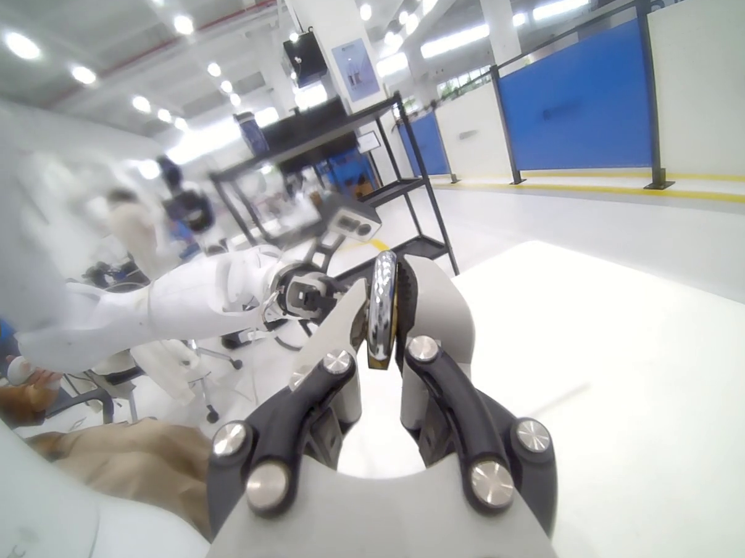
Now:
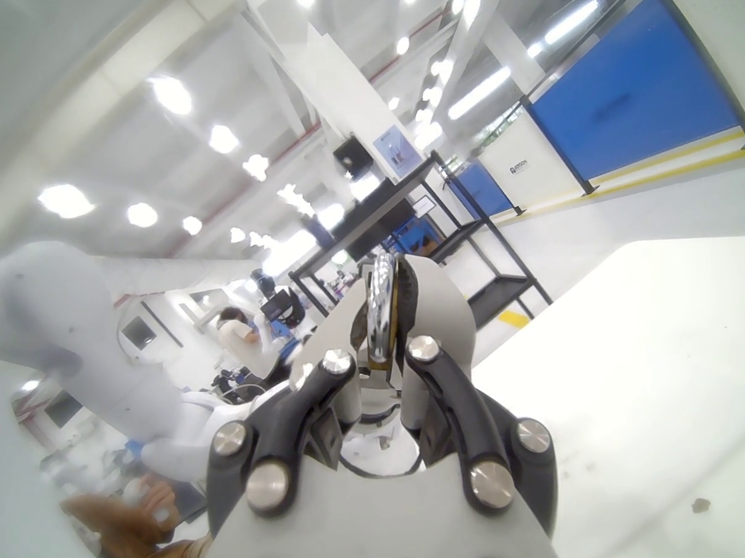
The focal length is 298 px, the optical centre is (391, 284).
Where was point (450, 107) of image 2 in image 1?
[423, 43]
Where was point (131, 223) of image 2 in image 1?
[10, 50]
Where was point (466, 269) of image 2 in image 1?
[393, 219]
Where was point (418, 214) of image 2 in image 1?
[361, 149]
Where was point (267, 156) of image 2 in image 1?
[200, 17]
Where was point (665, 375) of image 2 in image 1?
[523, 348]
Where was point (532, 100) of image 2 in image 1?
[501, 73]
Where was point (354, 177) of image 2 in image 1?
[300, 82]
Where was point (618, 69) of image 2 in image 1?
[581, 77]
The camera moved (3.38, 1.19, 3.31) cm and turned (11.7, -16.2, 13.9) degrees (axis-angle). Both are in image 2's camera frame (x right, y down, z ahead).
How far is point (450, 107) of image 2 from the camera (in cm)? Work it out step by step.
Match in image 1: (423, 43)
Lens distortion: too large to triangulate
Depth by eye ≈ 505.8 cm
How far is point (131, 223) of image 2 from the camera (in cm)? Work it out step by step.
Match in image 1: (10, 50)
Lens distortion: too large to triangulate
Depth by eye ≈ 444.2 cm
